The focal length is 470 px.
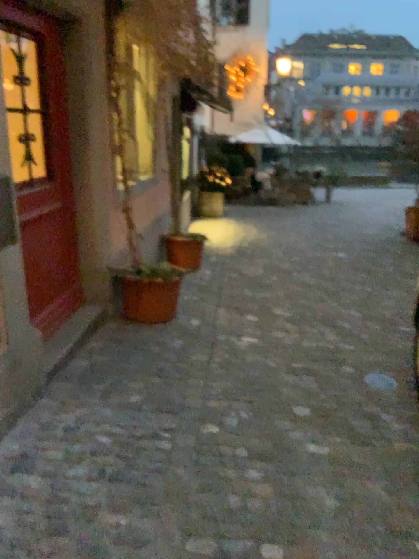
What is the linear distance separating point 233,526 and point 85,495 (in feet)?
1.81

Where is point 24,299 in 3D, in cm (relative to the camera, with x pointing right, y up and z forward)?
(-90, -13, 227)

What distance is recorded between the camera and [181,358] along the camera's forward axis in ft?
9.63

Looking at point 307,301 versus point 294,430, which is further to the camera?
point 307,301

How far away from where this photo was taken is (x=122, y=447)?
78.9 inches

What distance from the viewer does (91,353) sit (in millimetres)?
2920

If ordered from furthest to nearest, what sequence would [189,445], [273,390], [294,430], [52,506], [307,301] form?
[307,301]
[273,390]
[294,430]
[189,445]
[52,506]

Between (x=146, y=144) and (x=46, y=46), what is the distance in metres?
2.05

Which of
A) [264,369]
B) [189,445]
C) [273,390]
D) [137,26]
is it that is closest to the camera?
[189,445]

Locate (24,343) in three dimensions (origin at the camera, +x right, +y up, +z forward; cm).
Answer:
(-89, -33, 224)

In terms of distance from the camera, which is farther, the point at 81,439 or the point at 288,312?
the point at 288,312

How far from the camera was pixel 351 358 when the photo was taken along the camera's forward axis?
120 inches

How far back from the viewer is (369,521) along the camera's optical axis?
1.65 metres

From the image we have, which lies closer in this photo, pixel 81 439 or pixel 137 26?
pixel 81 439

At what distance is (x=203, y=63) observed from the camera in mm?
4223

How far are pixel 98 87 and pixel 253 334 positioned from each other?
2023mm

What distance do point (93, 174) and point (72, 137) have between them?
281 millimetres

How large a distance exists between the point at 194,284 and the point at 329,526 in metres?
3.19

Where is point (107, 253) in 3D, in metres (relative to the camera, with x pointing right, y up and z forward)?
(-0.76, 0.15, 3.50)

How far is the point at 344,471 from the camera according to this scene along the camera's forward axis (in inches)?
75.2

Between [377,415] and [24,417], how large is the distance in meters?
1.73

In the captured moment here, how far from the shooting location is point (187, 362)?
2.88 metres

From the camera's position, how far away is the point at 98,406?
233 centimetres
